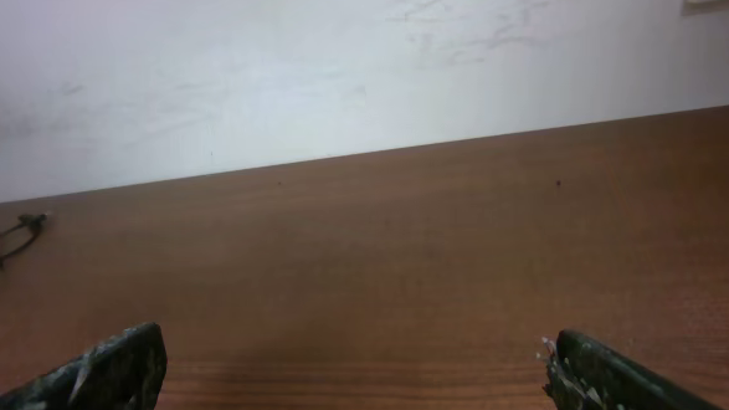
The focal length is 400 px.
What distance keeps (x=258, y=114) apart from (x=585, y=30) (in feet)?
1.540

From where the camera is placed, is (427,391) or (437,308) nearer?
(427,391)

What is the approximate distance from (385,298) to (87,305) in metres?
0.316

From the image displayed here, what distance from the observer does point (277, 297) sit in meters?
0.375

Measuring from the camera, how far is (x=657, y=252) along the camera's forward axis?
0.338 m

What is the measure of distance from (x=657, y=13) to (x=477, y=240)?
0.398m

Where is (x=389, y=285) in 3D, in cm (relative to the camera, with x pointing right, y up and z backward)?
(2.2, -7.2, -36.3)

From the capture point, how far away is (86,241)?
21.34 inches

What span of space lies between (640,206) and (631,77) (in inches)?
10.02

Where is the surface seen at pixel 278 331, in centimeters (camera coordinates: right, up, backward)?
(-7.2, -10.6, -33.9)

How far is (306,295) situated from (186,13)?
43.1 centimetres

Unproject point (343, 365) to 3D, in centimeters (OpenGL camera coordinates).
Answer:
(-1.6, -11.8, -29.8)

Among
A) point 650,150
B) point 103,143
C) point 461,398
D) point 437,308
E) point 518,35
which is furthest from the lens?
point 103,143

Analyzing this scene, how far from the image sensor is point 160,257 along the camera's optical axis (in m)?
0.472

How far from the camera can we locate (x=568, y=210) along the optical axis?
1.347 feet

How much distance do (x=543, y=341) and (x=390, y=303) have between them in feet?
0.393

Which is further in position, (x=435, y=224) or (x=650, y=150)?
(x=650, y=150)

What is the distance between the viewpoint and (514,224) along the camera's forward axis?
0.406 meters

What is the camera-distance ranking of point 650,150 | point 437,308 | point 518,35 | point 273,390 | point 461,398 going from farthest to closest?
1. point 518,35
2. point 650,150
3. point 437,308
4. point 273,390
5. point 461,398

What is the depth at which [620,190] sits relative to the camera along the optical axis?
0.422m

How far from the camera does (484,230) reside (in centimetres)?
40.7

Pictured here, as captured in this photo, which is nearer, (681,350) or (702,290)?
(681,350)

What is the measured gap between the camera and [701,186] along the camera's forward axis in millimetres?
404
